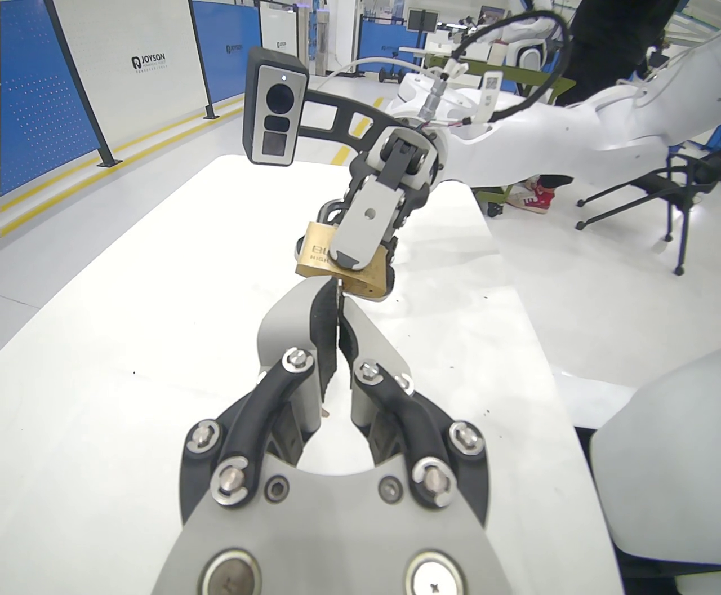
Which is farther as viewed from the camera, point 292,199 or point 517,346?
point 292,199

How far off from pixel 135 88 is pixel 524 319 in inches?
119.34

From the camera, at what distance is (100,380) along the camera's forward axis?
0.24 metres

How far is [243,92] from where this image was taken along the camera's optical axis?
3304 mm

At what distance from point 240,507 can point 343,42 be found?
5858mm

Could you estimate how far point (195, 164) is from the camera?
6.893 ft

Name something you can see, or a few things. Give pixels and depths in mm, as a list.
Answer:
- key (339,291): 127 mm

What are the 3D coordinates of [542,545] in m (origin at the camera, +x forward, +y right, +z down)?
(0.182, 0.150, 0.182)

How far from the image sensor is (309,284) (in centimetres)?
11.4

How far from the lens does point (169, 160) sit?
6.934 feet

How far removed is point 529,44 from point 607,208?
55.23 inches

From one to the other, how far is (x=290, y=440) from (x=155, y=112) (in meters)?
3.18

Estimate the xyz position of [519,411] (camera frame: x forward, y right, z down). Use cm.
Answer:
(25.5, 17.3, 10.8)

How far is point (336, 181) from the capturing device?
0.57m

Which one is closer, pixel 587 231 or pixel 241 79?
pixel 587 231

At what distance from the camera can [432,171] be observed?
22.4 cm

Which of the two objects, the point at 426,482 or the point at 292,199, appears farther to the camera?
the point at 292,199

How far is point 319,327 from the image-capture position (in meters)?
0.10
